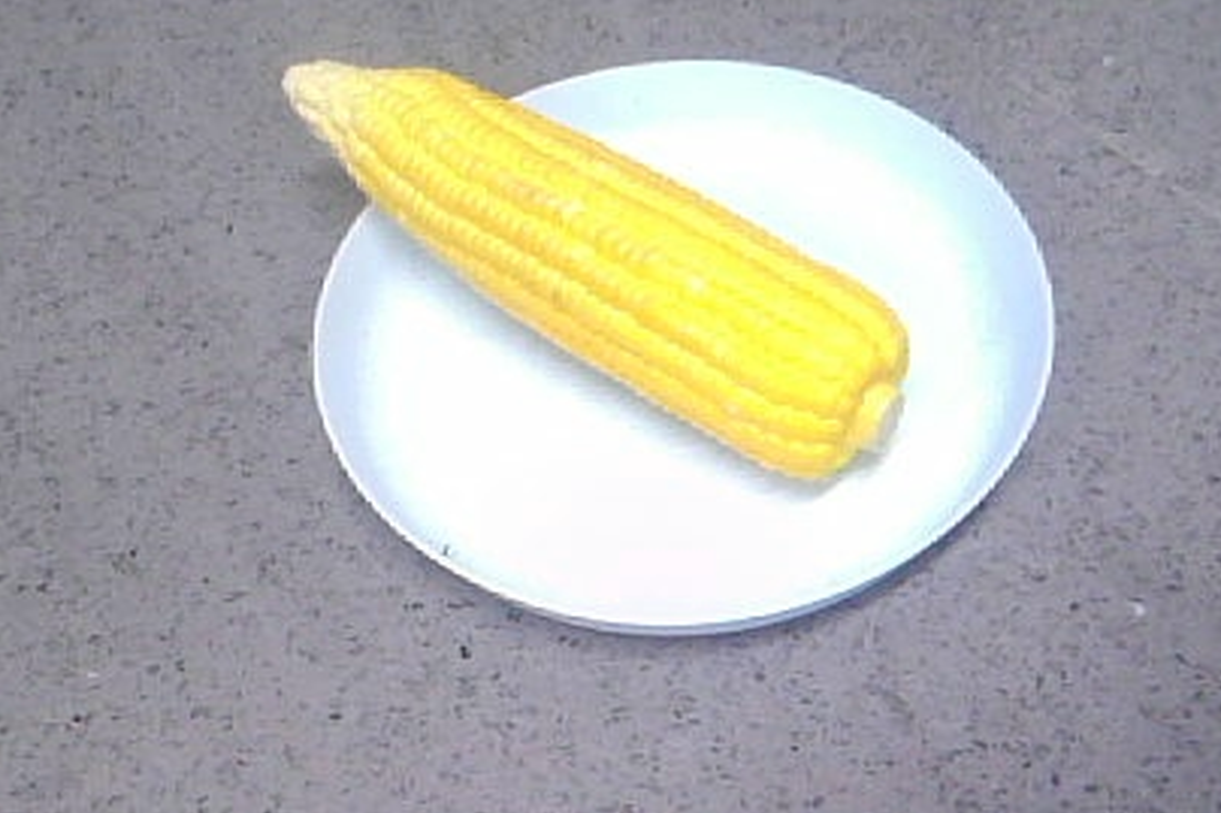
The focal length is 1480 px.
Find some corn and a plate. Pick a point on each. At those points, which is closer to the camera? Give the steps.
Corn: pixel (723, 324), depth ≈ 33.1 cm
Plate: pixel (542, 482), depth ≈ 36.4 cm
Compare the depths: 33.1 < 36.4
Answer: corn
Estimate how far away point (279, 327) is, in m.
0.40
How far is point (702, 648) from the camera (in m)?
0.34
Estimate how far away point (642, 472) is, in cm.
36.5
